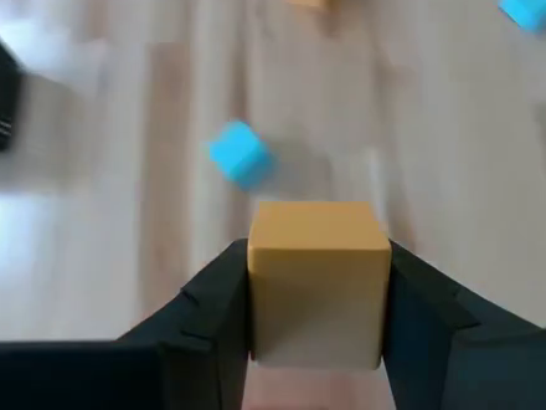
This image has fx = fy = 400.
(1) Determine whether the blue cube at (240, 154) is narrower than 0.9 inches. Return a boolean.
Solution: False
